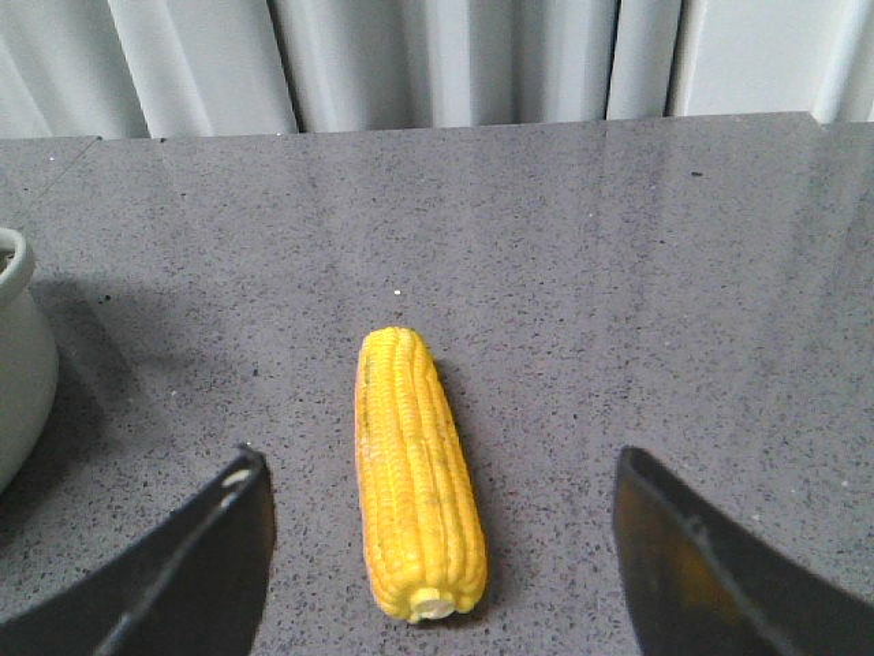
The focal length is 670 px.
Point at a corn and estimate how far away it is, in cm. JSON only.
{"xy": [424, 533], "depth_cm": 26.5}
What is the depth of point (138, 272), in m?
0.499
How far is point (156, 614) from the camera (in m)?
0.070
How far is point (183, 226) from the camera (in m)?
0.543
